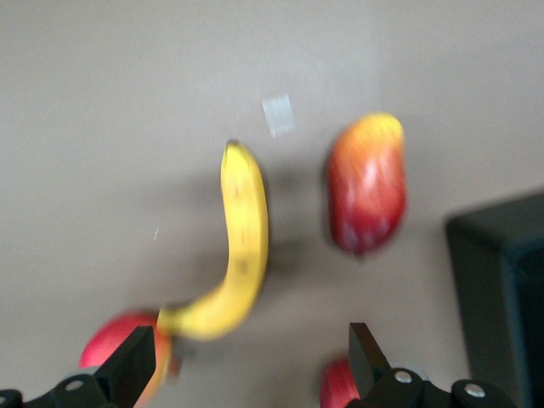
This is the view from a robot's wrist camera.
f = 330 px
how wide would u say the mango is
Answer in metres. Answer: 0.062 m
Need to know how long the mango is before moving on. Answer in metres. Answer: 0.112 m
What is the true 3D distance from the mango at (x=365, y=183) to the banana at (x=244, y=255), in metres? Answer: 0.117 m
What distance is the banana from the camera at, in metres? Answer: 0.282 m
